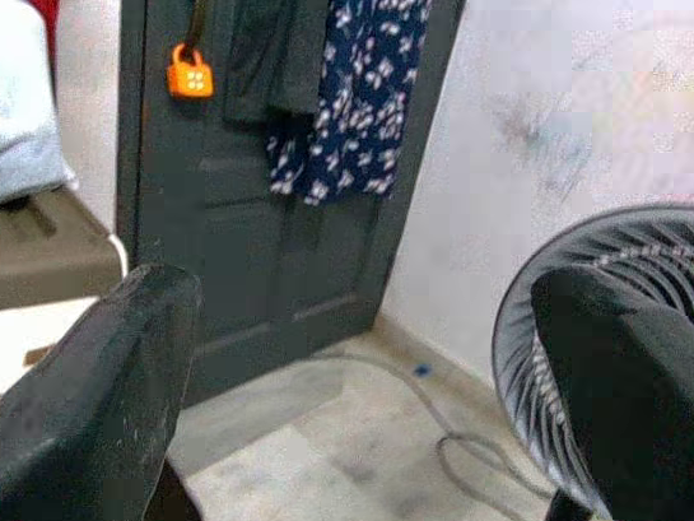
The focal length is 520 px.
- From the camera, how far is the spot at (568, 459) (m)?
- It's 0.436 m away.
- Can you tell how far the spot at (163, 45) is from the camera (m)?
- About 0.742 m from the camera.
- Is the spot at (539, 391) in excess of 0.2 m from the lens? (Y/N)
- Y.
- Of the spot at (324, 520) and the spot at (377, 428), which one is farther from the camera?
- the spot at (377, 428)
